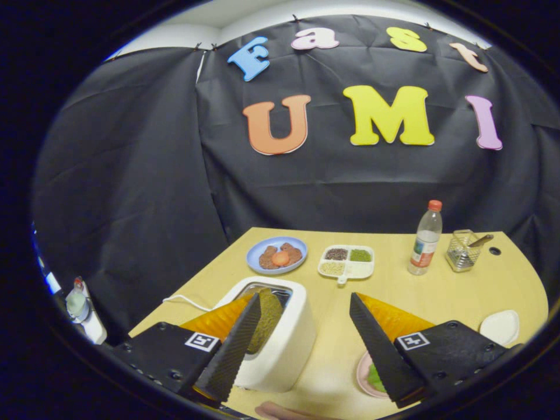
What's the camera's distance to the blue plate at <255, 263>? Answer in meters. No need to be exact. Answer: 0.57 meters
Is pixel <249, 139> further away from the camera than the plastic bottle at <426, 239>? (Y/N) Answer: Y
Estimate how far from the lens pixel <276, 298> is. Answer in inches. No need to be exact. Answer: 9 inches
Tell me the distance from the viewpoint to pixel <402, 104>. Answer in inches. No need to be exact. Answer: 20 inches
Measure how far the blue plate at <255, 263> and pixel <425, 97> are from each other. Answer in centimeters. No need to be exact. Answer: 99 centimeters
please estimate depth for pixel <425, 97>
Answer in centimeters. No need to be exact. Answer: 45 centimeters
